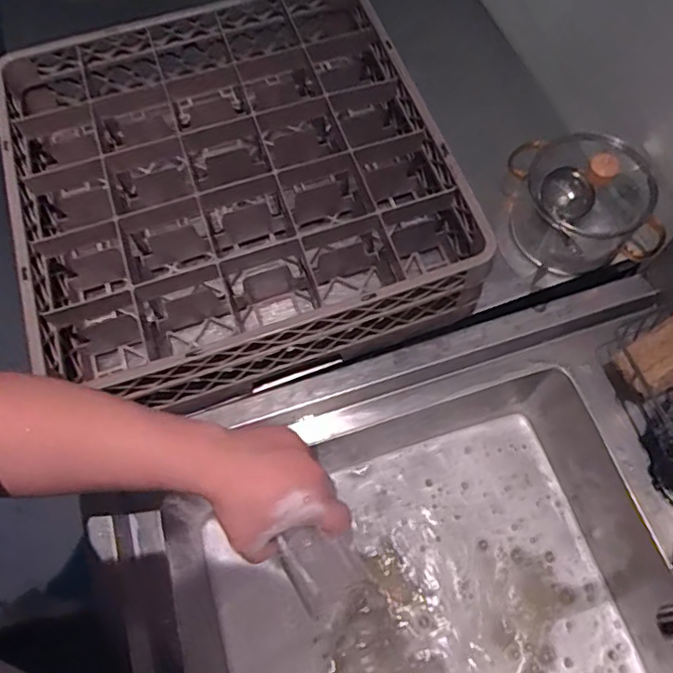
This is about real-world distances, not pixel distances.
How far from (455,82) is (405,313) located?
0.742 meters

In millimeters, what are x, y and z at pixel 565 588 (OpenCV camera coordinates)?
(312, 343, 803)

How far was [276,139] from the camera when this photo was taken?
0.825 meters

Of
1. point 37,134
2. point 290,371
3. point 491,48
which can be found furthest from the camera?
point 491,48

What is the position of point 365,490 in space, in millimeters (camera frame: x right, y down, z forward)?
(43, 224, 865)

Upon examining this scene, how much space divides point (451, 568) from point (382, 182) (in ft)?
1.774

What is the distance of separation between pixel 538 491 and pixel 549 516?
0.036 metres

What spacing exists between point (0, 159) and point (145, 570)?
499 mm

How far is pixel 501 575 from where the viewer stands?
81.3 centimetres

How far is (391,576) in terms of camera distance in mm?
811

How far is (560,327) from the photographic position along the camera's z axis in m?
0.728

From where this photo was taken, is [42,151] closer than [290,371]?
No

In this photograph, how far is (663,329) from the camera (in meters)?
0.642

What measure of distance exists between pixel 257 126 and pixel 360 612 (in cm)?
65.4

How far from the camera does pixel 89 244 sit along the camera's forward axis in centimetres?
73.1

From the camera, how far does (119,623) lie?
0.604m

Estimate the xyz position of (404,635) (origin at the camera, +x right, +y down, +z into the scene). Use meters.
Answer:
(0.090, 0.395, 0.788)

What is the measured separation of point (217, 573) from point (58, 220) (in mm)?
530

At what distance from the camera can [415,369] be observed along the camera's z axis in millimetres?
715

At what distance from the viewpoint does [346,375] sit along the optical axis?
2.327 ft

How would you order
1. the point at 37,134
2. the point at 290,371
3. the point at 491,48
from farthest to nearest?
the point at 491,48, the point at 37,134, the point at 290,371

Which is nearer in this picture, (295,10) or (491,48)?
(295,10)

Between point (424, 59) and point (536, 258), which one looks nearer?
point (536, 258)
